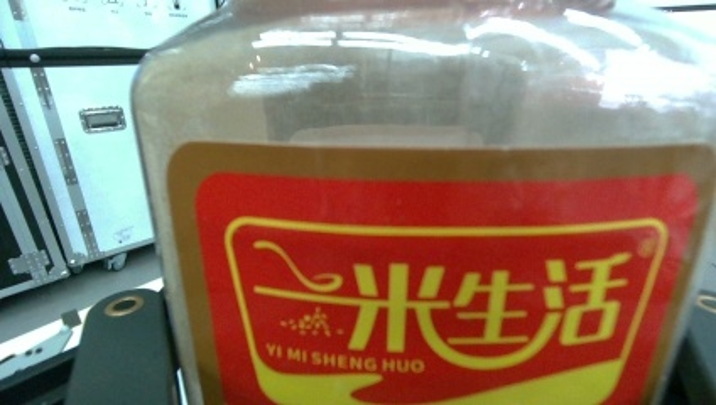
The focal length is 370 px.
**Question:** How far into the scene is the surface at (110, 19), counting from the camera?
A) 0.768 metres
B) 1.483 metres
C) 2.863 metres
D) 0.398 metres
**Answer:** B)

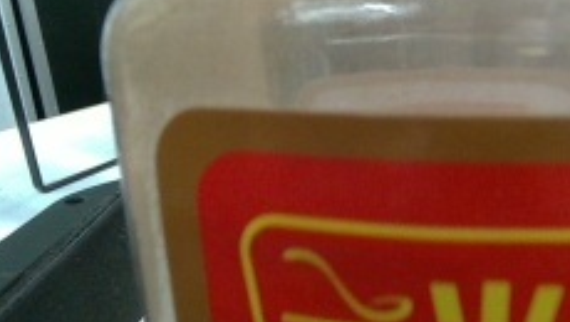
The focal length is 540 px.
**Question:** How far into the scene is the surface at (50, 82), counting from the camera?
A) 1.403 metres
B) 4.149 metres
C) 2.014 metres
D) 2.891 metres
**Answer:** C)

